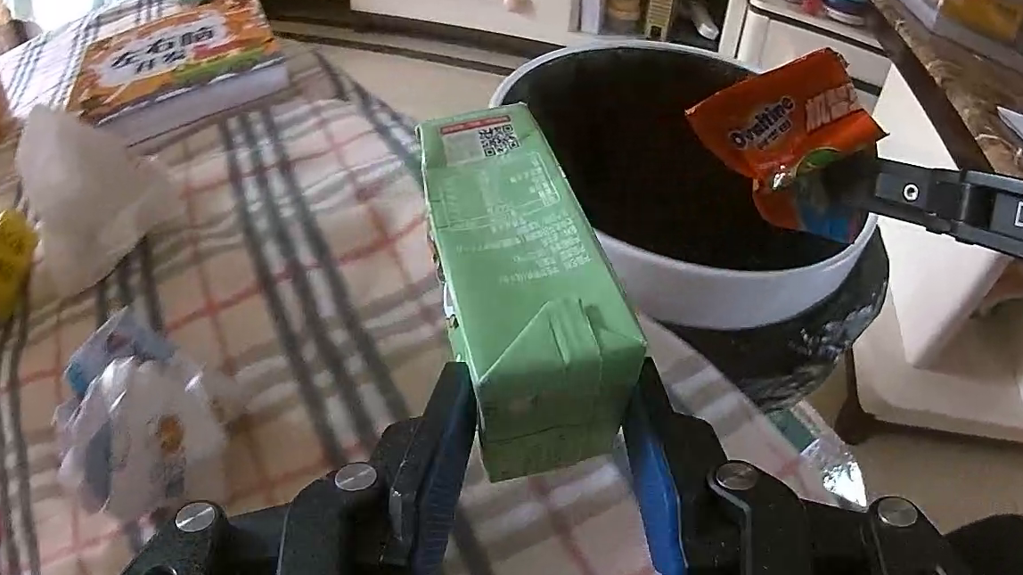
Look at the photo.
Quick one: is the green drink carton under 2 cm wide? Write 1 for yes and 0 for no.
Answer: 0
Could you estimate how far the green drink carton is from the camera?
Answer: 9.7 cm
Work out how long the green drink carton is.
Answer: 8.5 cm
